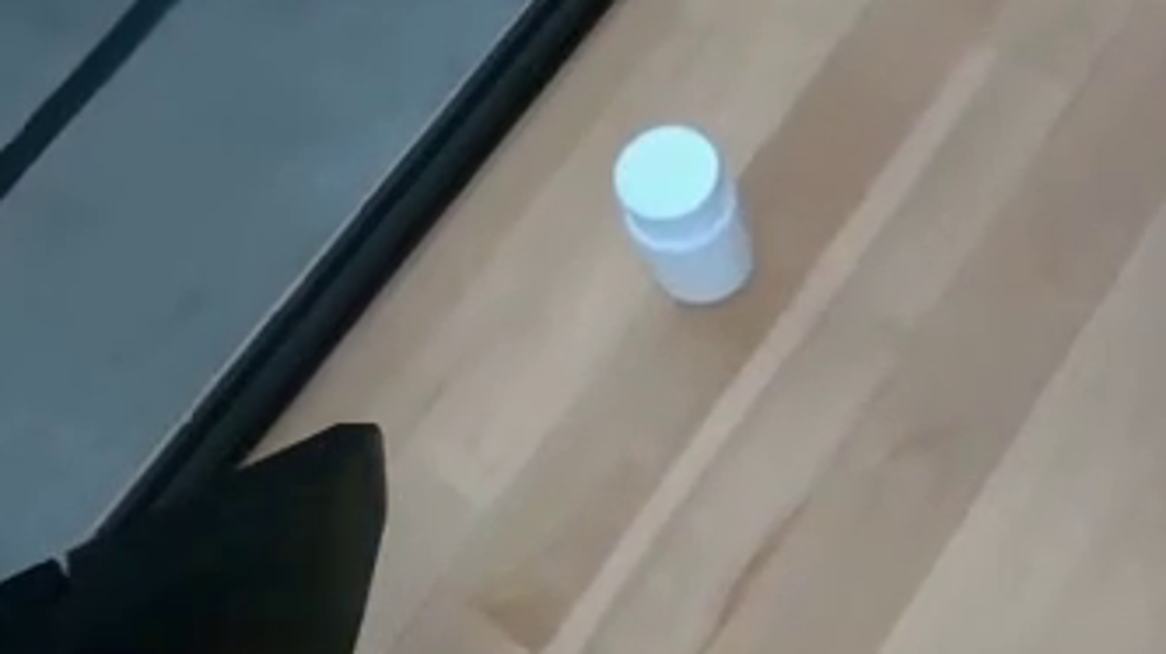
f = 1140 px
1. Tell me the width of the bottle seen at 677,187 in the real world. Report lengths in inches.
1.5 inches
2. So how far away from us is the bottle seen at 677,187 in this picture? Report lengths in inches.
15.0 inches
